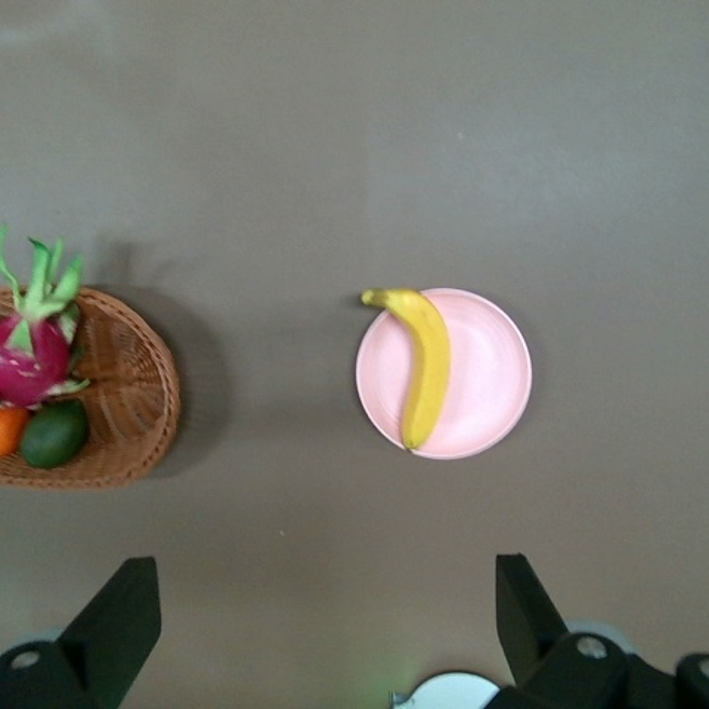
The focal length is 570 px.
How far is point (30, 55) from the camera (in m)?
0.663
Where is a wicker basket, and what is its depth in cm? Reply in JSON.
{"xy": [133, 405], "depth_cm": 71.3}
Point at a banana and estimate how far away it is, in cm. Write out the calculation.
Location: (406, 303)
Opposite edges: (397, 289), (435, 422)
Apparent size = sqrt((435 - 397)**2 + (422 - 289)**2) = 138 px
True size ~ 16.0 cm
Depth = focal length * true size / apparent size = 570 * 16.0 / 138 = 66.1 cm
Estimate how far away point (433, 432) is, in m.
0.681
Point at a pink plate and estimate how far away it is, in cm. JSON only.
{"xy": [491, 368], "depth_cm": 66.4}
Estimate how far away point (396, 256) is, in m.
0.660
